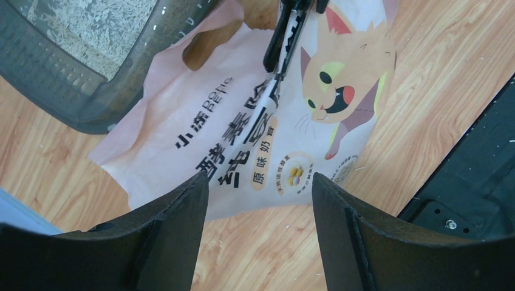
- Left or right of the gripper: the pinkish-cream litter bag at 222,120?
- Left.
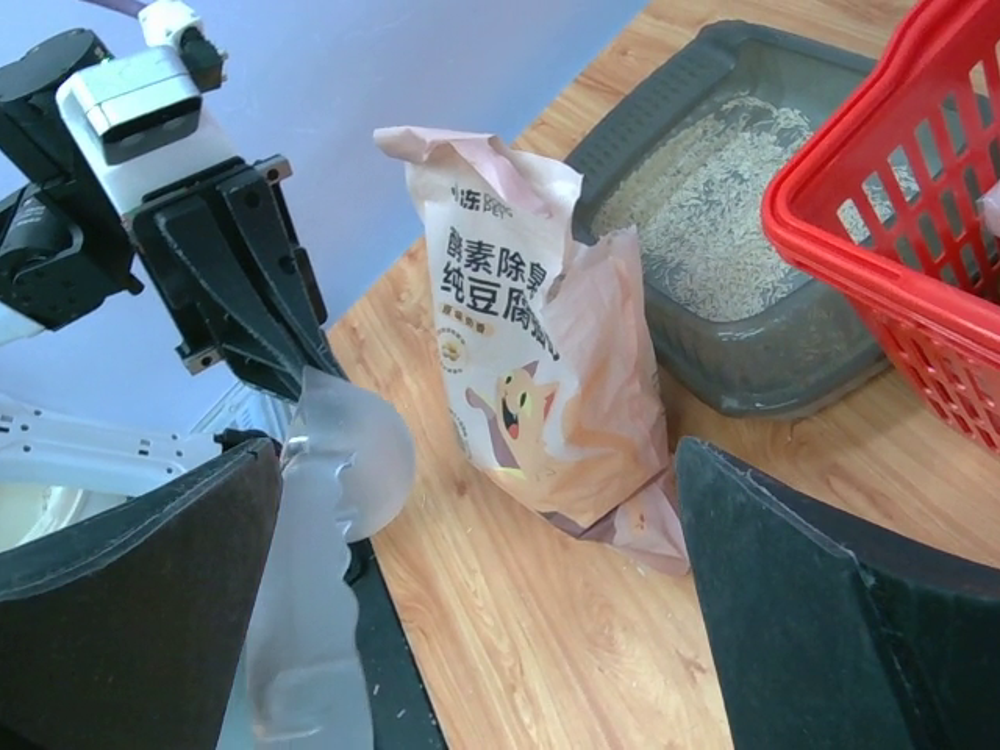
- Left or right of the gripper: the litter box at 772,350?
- Right.
